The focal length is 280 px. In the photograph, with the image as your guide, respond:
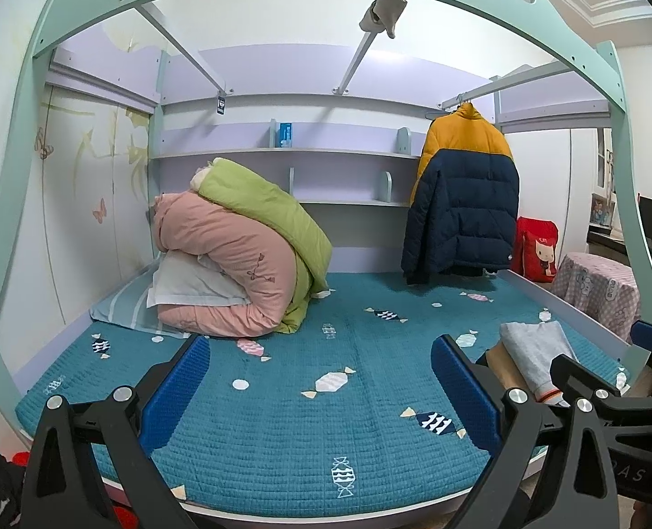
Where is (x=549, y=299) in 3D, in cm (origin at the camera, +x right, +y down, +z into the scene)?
(109.1, 17.9, 103.2)

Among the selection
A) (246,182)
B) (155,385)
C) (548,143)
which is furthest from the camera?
(548,143)

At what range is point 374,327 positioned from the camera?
980 millimetres

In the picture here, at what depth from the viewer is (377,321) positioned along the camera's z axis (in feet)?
3.341

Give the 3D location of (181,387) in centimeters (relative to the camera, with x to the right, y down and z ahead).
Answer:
(-5.4, 4.6, 8.7)

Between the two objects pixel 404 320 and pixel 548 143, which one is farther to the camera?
pixel 548 143

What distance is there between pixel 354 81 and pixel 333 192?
60.1cm

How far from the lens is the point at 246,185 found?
0.941 meters

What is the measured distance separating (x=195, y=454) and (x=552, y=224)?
2298 millimetres

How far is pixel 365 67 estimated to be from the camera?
1160mm

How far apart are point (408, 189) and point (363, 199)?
239 millimetres

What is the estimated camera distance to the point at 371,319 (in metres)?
1.033

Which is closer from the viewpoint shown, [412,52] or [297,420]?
[297,420]

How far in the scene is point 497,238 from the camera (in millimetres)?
1137

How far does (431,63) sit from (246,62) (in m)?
0.987

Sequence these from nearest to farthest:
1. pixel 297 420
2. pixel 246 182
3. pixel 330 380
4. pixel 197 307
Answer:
1. pixel 297 420
2. pixel 330 380
3. pixel 197 307
4. pixel 246 182

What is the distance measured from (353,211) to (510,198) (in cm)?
80.3

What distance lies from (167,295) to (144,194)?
2.313 ft

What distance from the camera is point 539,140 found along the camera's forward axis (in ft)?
4.586

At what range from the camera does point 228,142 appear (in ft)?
3.994

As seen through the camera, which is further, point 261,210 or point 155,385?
point 261,210

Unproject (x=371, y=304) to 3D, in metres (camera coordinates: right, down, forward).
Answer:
(0.192, 0.167, 1.160)

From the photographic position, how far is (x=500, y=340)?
621 millimetres
